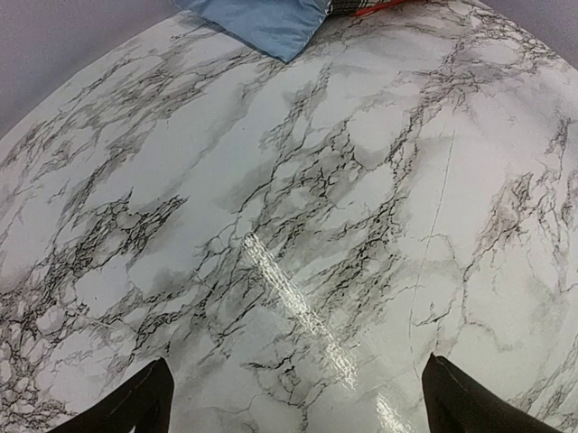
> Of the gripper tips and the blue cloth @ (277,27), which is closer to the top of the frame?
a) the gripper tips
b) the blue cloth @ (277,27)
b
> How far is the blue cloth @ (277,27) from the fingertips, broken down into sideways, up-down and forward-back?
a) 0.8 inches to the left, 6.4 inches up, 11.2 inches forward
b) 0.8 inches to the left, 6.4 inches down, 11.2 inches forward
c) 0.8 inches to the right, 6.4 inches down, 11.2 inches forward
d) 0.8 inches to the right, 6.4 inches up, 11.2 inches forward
a
